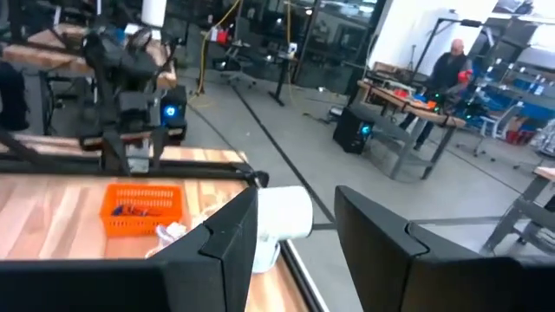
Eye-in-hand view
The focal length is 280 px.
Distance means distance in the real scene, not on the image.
Input: Kindly provide the distance between the spot at (x=62, y=87) and the spot at (x=199, y=121).
Output: Best guess: 1.29 m.
Input: please estimate depth for the spot at (x=449, y=129)
Output: About 3.16 m.
Input: At what distance from the camera does the spot at (x=289, y=293) appear?
Output: About 0.55 m.
Input: how far apart the spot at (x=341, y=253) and the spot at (x=449, y=129)
Output: Close to 2.20 m.
